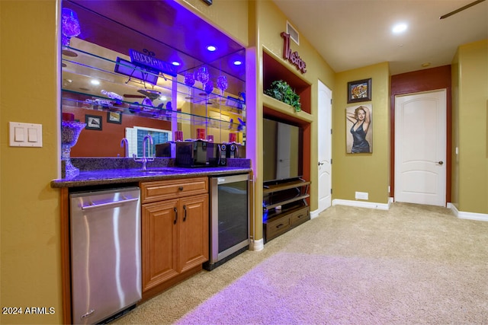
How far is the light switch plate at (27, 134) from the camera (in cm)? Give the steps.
Edge pixels: (9, 134), (42, 134)
Actual size ≈ 17.1 cm
Size in the image = 42 - 9 = 33 px
Focal length ≈ 210 px
Depth = focal length × actual size / size in the image = 210 × 17.1 / 33 = 108.8 cm
